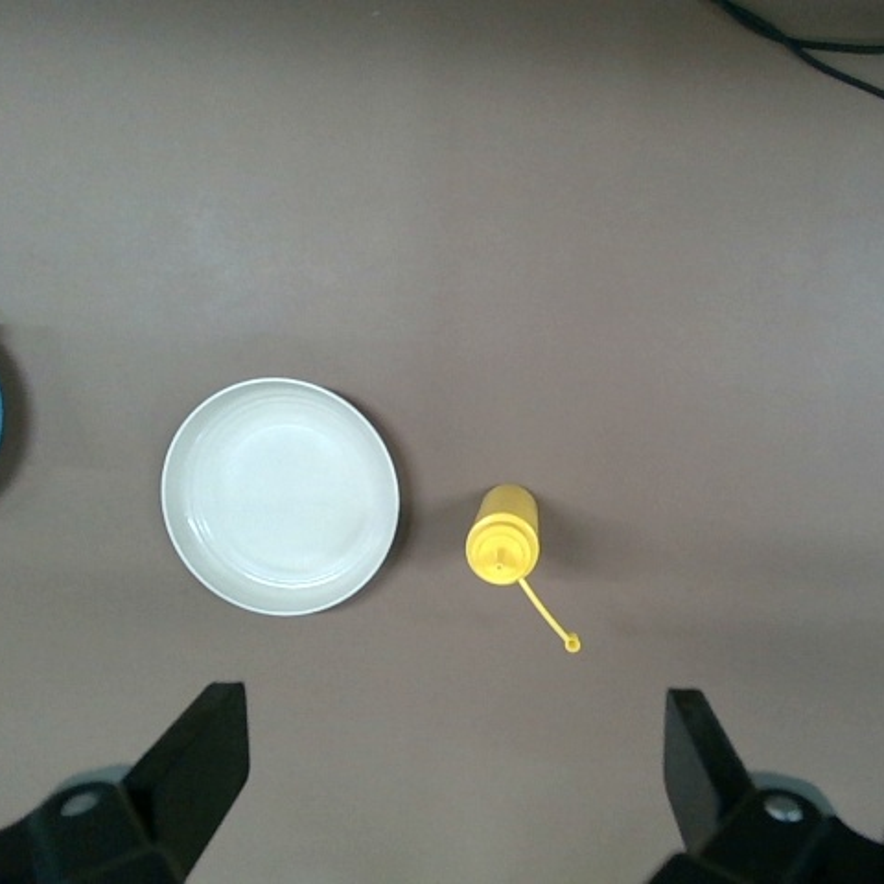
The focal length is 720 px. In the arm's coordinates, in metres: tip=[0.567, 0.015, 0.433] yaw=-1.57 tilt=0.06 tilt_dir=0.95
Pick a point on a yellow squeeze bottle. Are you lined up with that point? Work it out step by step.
Yellow squeeze bottle: pixel (501, 547)
Where the gripper would land: (516, 474)
Error right in the image ≈ -0.005 m
Error up in the image ≈ -0.028 m
Image right, in the arm's axes = (cos(yaw), sin(yaw)) = (cos(-1.57), sin(-1.57)) = (0.001, -1.000)
Image up, in the arm's axes = (-sin(yaw), cos(yaw)) = (1.000, 0.001)
Move = error right · image right + error up · image up = -0.005 · (0.001, -1.000) + (-0.028) · (1.000, 0.001) = (-0.028, 0.005) m
Goal = tip + move = (0.567, 0.015) + (-0.028, 0.005) = (0.539, 0.020) m
Distance to move = √((-0.028)² + 0.005²) = 0.028 m
Lined up (within 0.02 m)? 0.028 ≥ 0.02, so no
